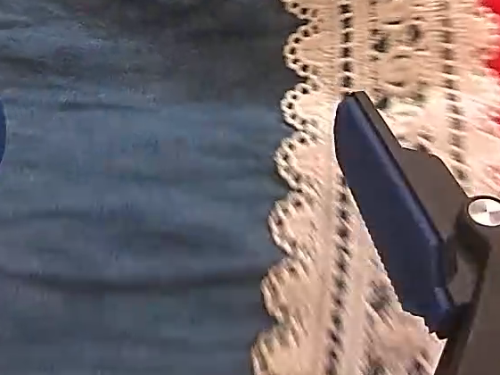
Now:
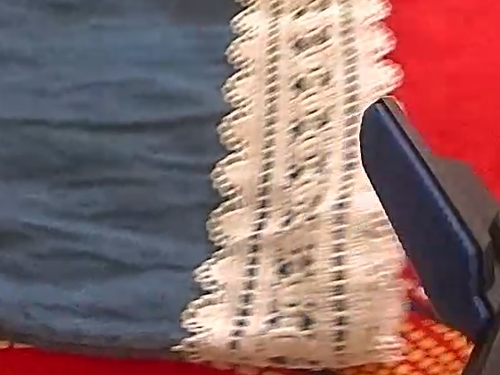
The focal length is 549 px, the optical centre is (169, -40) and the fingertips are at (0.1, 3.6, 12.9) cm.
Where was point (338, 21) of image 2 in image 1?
[444, 121]
